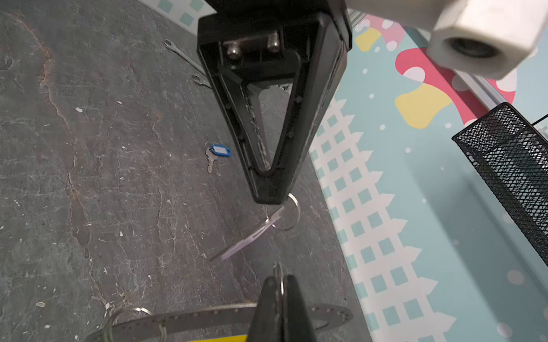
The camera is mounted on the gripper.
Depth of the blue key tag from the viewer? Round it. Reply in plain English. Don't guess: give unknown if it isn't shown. The camera depth at the blue key tag is 51 cm.
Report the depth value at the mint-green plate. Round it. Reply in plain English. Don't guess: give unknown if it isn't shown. unknown
